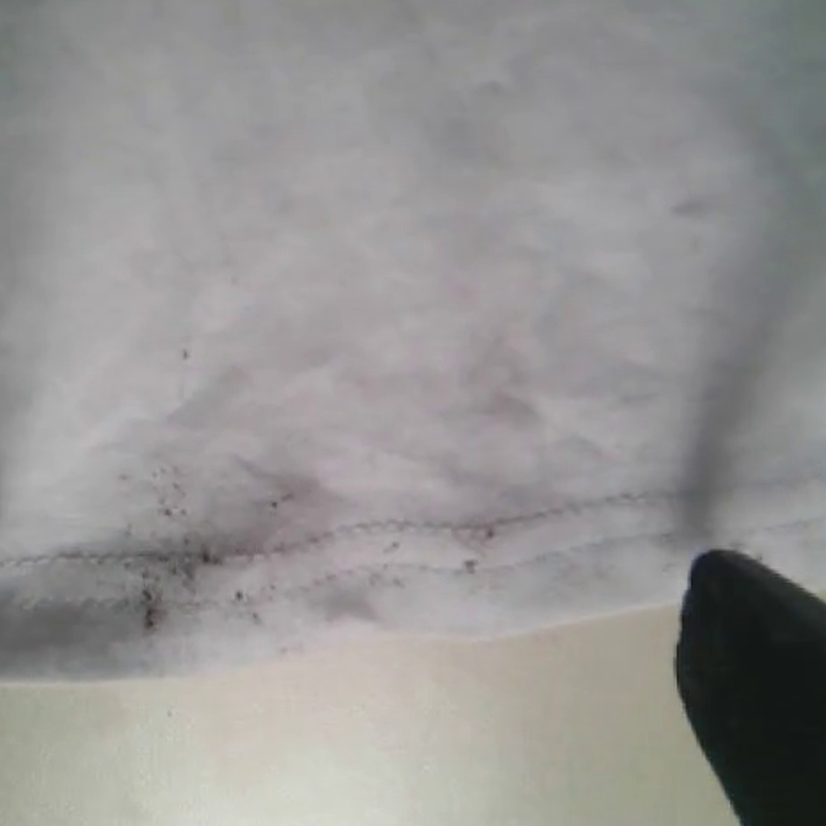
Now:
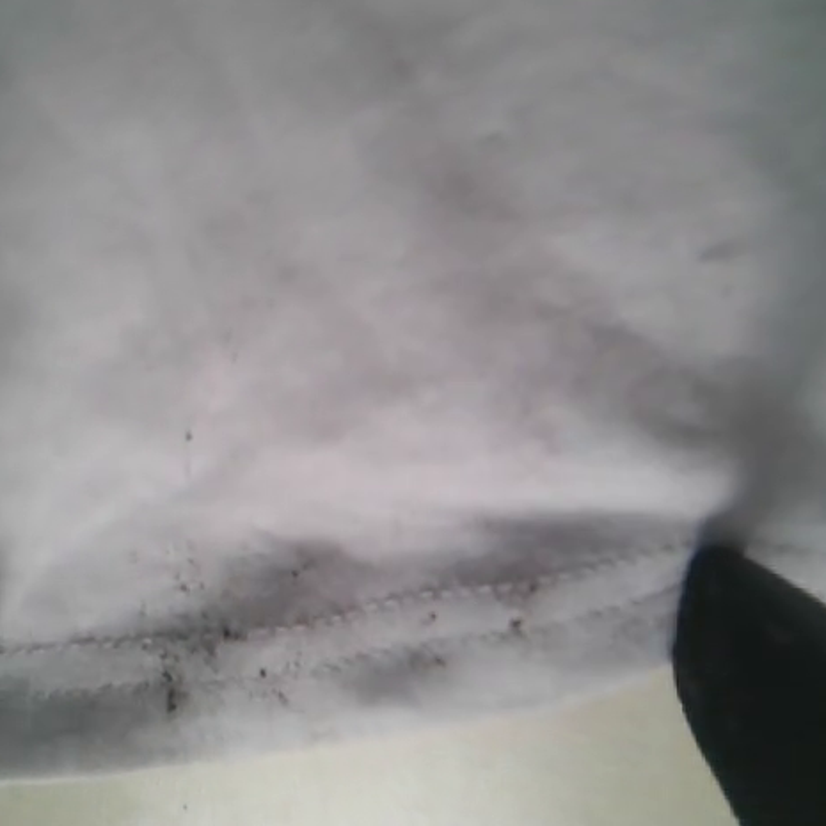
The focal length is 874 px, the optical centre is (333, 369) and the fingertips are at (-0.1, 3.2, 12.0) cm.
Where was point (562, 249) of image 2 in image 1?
[545, 196]
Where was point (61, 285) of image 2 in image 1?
[73, 204]
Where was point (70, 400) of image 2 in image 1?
[76, 318]
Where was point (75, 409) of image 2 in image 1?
[81, 327]
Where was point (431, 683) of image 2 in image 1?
[389, 601]
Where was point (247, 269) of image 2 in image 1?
[250, 199]
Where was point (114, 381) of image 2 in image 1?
[118, 300]
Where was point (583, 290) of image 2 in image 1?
[562, 236]
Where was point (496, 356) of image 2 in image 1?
[476, 295]
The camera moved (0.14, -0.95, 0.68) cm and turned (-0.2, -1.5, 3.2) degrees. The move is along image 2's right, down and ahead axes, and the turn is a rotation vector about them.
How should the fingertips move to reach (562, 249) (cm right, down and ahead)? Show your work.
Match in image 1: (545, 196)
Lens distortion: small
Corrected for the turn = (545, 196) rotated by (0.2, 1.5, -3.2) degrees = (559, 179)
Shift in y = 179 − 249 = -70 px
Pixels from centre = 179 − 369 = -190 px
Depth = (focal length × move down − pixels from centre × move ahead) ÷ shift = (874 × (-0.95) − (-190) × 0.68) ÷ (-70) = (-830.3 − (-129.2)) ÷ (-70) = -701.1 ÷ (-70) = 10.0 cm
Right of the camera = (x − centre x) × depth ÷ focal length = (562 − 333) × 10.0 ÷ 874 = 2.6 cm
Down from the camera = (y − centre y) × depth ÷ focal length = (249 − 369) × 10.0 ÷ 874 = -1.4 cm
Offset = (right, down, depth) − fingertips = (2.6, -1.4, 10.0) − (-0.1, 3.2, 12.0) = (2.7, -4.6, -2.0) cm
If I closed now, would that point be between the fingertips? no
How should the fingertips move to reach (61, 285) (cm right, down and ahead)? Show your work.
Match in image 1: (73, 204)
Lens distortion: small
Corrected for the turn = (73, 204) rotated by (0.2, 1.5, -3.2) degrees = (89, 216)
Shift in y = 216 − 285 = -69 px
Pixels from centre = 216 − 369 = -153 px
Depth = (focal length × move down − pixels from centre × move ahead) ÷ shift = (874 × (-0.95) − (-153) × 0.68) ÷ (-69) = (-830.3 − (-104.04)) ÷ (-69) = -726.26 ÷ (-69) = 10.5 cm
Right of the camera = (x − centre x) × depth ÷ focal length = (61 − 333) × 10.5 ÷ 874 = -3.3 cm
Down from the camera = (y − centre y) × depth ÷ focal length = (285 − 369) × 10.5 ÷ 874 = -1.0 cm
Offset = (right, down, depth) − fingertips = (-3.3, -1.0, 10.5) − (-0.1, 3.2, 12.0) = (-3.2, -4.2, -1.5) cm
If I closed now, would that point be between the fingertips? no
